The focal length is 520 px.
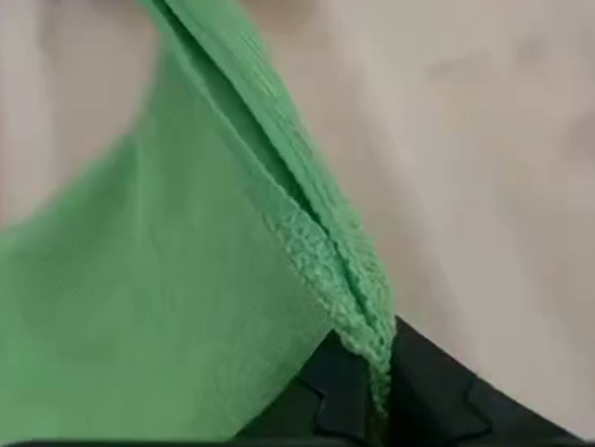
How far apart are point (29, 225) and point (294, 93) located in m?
0.172

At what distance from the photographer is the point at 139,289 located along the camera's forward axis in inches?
10.10

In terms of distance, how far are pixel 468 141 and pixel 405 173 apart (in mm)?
42

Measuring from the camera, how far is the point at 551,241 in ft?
0.904

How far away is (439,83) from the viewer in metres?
0.318

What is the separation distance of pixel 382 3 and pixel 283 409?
331 mm

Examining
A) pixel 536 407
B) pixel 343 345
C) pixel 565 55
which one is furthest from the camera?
pixel 565 55

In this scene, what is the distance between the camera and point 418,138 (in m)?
0.305

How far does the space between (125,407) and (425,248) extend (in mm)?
171

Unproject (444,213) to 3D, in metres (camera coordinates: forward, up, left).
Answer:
(0.286, 0.006, -0.082)

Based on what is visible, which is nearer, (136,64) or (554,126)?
(554,126)

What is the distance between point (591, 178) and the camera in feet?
0.943

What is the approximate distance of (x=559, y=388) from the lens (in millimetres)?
247

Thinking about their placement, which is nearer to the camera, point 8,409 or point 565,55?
point 8,409

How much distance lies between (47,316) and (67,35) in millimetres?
193

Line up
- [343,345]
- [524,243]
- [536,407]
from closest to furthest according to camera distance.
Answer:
1. [343,345]
2. [536,407]
3. [524,243]

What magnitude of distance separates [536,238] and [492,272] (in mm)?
32

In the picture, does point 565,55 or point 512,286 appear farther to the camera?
point 565,55

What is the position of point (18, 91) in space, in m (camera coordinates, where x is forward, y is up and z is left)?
(0.340, 0.084, 0.179)

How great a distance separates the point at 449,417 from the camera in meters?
0.062

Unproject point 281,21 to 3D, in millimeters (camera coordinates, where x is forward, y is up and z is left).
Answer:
(345, 132, 10)

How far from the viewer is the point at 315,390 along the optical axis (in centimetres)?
6.9

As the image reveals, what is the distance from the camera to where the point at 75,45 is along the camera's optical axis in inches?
13.79
